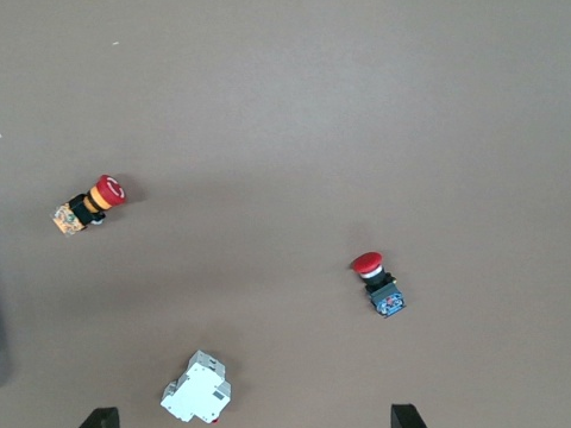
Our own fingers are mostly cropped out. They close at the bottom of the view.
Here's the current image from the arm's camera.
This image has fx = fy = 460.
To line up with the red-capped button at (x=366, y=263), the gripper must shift right.
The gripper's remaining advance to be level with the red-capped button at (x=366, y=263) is 39.6 centimetres.
